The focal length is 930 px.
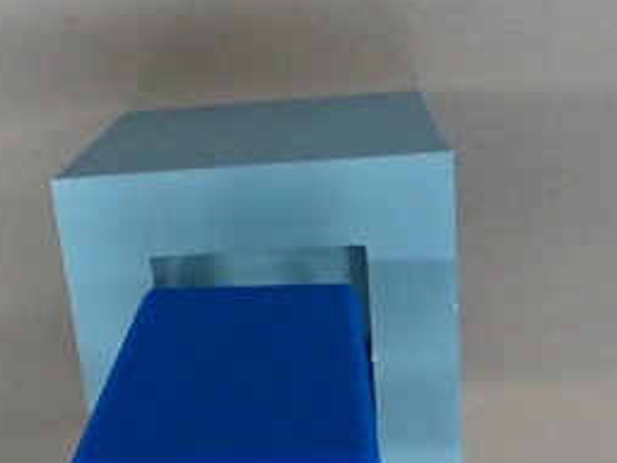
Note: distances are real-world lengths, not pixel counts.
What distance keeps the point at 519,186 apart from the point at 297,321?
13.2 cm

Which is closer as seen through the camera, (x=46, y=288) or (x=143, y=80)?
(x=143, y=80)

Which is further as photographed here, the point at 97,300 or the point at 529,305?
the point at 529,305

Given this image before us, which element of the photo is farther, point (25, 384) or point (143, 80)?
point (25, 384)

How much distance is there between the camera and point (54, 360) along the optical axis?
309 millimetres

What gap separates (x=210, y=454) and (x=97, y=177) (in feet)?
0.304

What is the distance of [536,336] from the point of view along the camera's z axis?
0.996 ft

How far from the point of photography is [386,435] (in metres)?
0.226

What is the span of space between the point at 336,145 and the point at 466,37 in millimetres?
76

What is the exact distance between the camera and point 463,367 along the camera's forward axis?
0.307 metres

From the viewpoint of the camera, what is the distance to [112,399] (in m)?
0.153

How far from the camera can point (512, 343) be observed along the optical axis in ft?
0.998

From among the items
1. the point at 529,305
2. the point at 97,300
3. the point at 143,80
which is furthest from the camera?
the point at 529,305

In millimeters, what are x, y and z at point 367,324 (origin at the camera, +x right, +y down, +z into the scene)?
(14, 22, 223)

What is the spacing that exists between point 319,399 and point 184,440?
0.077 ft

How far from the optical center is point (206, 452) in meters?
0.136

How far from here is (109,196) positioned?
209 mm

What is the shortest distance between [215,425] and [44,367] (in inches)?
7.23

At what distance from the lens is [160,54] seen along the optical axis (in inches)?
10.90

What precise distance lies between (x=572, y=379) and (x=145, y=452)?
20.5 centimetres

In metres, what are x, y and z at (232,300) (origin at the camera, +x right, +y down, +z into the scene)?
(-0.015, 0.014, 0.189)

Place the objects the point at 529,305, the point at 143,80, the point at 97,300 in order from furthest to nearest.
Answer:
the point at 529,305
the point at 143,80
the point at 97,300

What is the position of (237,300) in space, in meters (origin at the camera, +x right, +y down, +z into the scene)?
(-0.015, 0.014, 0.189)
